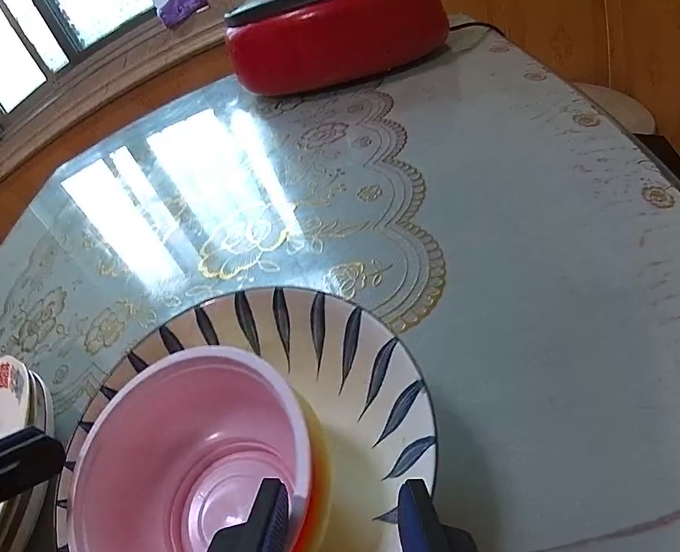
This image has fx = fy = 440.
**Can you see whether the spot at pixel [557, 113] or the spot at pixel [157, 184] is farther from the camera?**
spot at pixel [157, 184]

**In this image, is the spot at pixel [47, 84] over 3200 mm away from the camera? True or false?**
False.

**Distance of the spot at pixel [557, 113] relative to the spot at pixel [421, 419]? Answer in millimetres. Number only.**
359

**Please estimate how far the spot at pixel [338, 62] lies from the spot at pixel [47, 84]. Answer in millimetres. Number only.**
1568

**please estimate depth for the spot at pixel [421, 419]
Answer in millimetres. Number only.**
142

